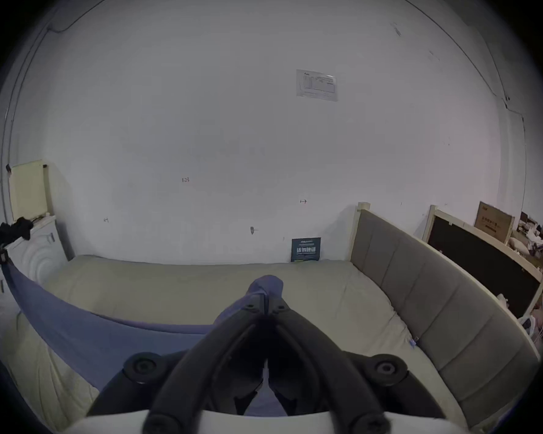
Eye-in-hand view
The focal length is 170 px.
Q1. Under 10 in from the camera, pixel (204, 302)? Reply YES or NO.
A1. NO

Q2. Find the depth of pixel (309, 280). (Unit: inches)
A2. 31 in

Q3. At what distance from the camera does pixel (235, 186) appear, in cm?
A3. 84 cm

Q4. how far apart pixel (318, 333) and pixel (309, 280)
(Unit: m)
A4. 0.78 m

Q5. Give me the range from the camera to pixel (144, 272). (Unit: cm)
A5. 76 cm

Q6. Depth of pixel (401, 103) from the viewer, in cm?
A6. 76 cm

